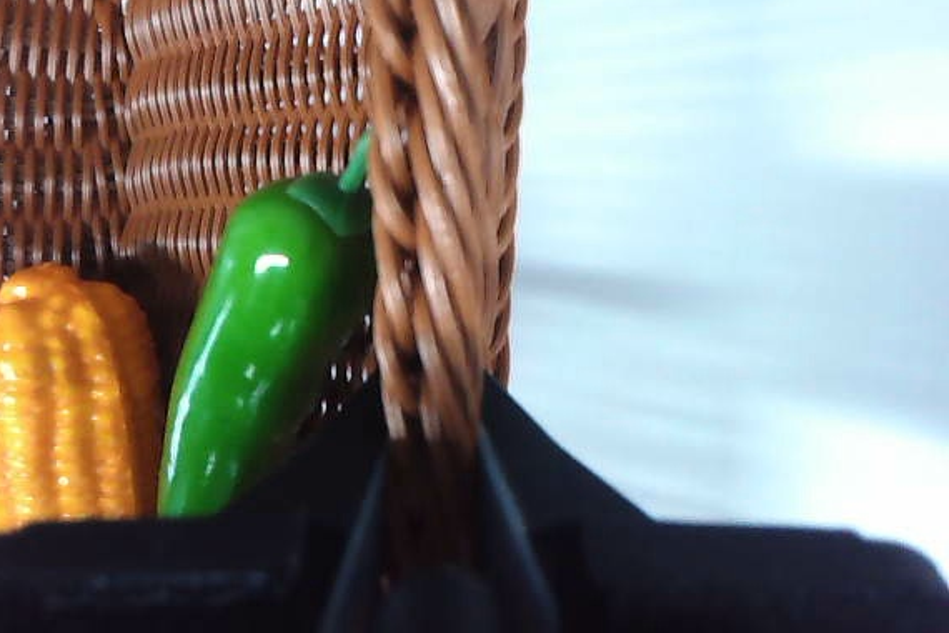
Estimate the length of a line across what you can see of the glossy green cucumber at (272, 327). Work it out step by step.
True size: about 2.9 cm
Opposite edges: (200, 302), (343, 352)
Size in the image = sqrt((343 - 200)^2 + (352 - 302)^2) = 151 px
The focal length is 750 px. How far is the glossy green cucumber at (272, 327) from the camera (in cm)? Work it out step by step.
Distance = focal length * true size / size in the image = 750 * 2.9 / 151 = 14.4 cm
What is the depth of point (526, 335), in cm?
27.8
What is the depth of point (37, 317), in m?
0.191
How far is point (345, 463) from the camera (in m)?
0.092
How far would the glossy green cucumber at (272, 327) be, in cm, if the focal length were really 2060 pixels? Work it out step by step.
Distance = focal length * true size / size in the image = 2060 * 2.9 / 151 = 39.6 cm
